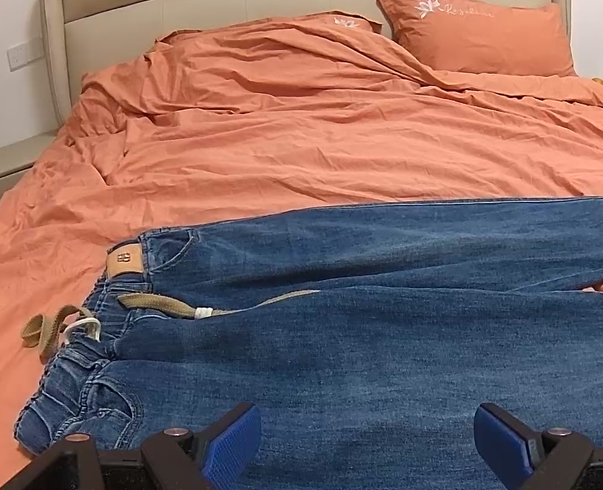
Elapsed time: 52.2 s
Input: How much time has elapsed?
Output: 52.2 s
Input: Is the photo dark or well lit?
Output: The photo is well lit.
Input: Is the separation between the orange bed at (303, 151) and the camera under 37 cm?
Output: no
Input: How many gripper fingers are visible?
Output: Two gripper fingers are visible.
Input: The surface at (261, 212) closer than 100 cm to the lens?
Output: yes
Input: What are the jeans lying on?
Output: The jeans are lying on the bed.
